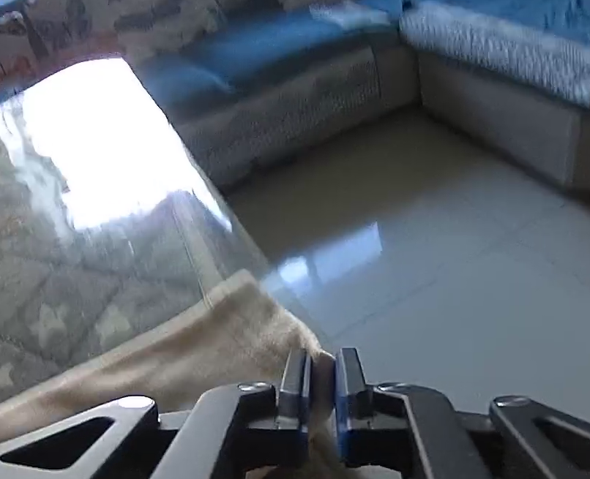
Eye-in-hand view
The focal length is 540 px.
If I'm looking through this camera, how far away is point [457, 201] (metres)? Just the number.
1.356
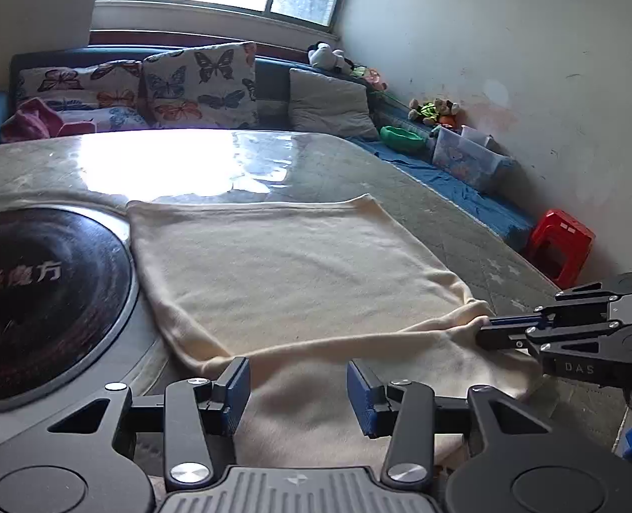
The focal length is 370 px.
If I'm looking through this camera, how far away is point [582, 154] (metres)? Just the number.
1.649
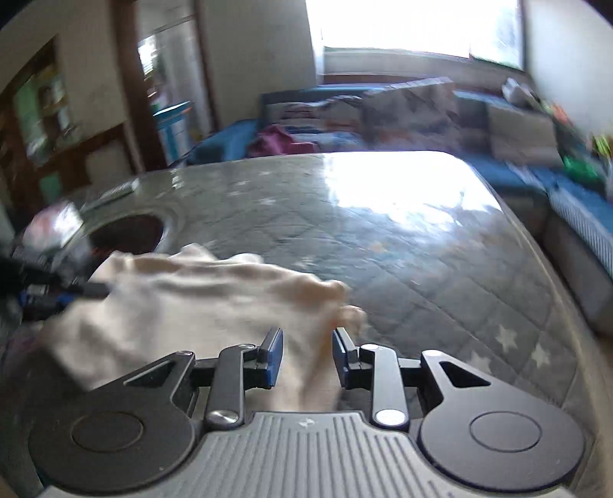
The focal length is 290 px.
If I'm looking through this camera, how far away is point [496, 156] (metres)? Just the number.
1.444
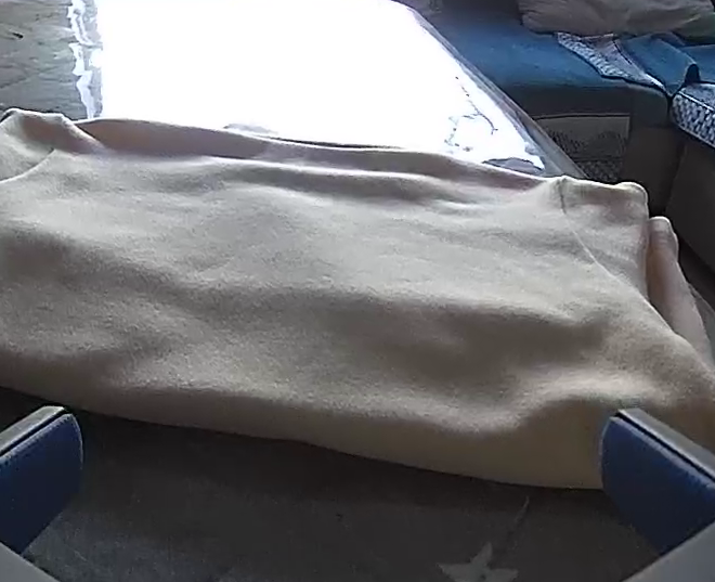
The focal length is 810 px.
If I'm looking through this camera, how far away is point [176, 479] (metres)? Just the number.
0.191
